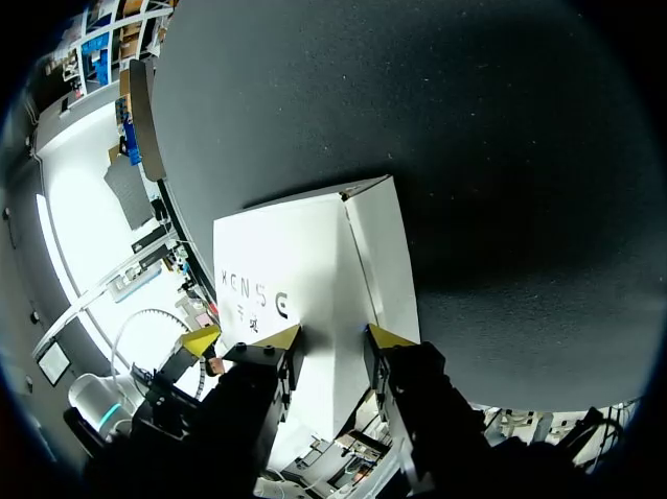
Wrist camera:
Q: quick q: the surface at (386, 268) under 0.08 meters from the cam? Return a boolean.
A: false
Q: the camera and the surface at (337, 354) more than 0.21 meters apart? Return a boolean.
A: false
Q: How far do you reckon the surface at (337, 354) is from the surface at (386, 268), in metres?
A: 0.049 meters
